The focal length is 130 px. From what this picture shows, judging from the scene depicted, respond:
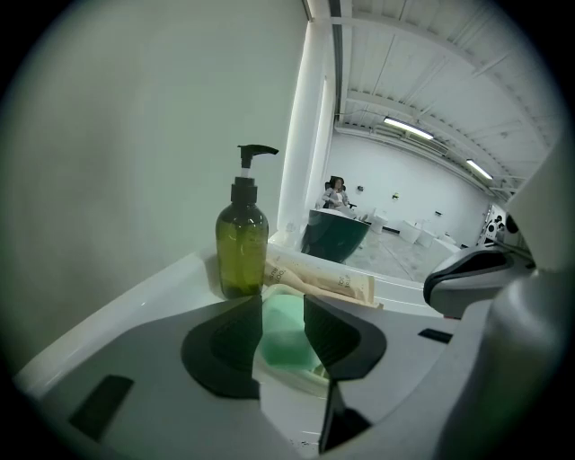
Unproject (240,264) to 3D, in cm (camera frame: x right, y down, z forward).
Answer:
(-4.6, 3.6, 13.3)

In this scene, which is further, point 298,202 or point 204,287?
point 298,202

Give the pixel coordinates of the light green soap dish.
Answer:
[311, 376]

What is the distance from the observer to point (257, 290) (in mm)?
158

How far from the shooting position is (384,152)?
9.120ft

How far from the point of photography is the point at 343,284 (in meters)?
0.193

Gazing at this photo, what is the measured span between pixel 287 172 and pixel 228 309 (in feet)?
3.242

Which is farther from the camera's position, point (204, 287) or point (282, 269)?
point (282, 269)

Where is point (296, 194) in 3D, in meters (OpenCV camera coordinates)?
(0.078, -0.259, 0.978)

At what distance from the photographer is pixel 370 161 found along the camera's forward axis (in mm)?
2974

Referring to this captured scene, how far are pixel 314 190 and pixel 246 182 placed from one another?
189.8cm

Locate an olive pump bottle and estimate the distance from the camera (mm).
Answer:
(241, 252), 129 mm

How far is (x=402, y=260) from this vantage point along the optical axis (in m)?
1.967

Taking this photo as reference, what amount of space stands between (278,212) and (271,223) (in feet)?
0.391

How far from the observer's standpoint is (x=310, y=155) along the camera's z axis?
0.883 m

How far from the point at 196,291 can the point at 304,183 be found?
3.076 ft

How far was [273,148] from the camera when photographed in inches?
4.25

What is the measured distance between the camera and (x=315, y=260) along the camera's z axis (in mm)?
241

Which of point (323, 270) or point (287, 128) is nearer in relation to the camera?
point (323, 270)
